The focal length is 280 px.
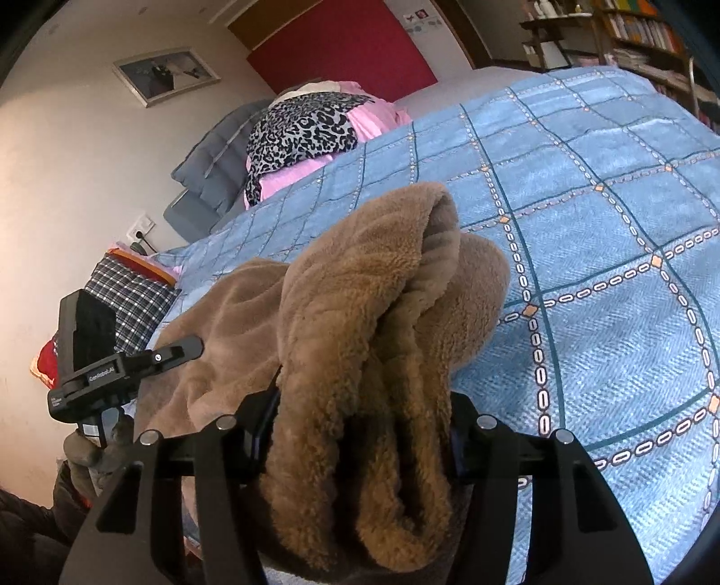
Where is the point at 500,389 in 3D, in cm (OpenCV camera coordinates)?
(9.2, 5.8, 15.4)

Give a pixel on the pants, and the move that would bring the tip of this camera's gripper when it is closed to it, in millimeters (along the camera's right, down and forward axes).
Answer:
(360,315), offset (0, -31, -46)

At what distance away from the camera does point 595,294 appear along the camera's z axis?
0.151 m

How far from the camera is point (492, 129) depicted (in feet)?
1.319

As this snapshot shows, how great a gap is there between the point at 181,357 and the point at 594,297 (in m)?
0.326

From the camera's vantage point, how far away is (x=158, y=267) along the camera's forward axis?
89.8cm

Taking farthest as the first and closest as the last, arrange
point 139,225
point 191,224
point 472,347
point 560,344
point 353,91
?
point 353,91
point 191,224
point 139,225
point 560,344
point 472,347

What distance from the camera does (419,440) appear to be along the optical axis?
0.072 metres

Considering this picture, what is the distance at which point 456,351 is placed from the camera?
4.42 inches

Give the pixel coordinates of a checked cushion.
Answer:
(126, 297)

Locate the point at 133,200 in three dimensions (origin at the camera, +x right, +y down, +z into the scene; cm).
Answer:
(-121.3, -53.6, 107.7)

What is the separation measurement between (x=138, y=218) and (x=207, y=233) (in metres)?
0.429

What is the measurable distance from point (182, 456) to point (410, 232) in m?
0.112

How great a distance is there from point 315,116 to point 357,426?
3.795ft

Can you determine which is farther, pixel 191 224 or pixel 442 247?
pixel 191 224

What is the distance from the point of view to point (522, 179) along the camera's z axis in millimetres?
281

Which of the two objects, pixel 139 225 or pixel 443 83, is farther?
pixel 443 83

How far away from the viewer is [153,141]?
1.212 metres

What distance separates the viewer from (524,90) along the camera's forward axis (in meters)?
0.389

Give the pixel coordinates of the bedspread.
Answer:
(608,225)

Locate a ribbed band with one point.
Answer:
[432, 266]
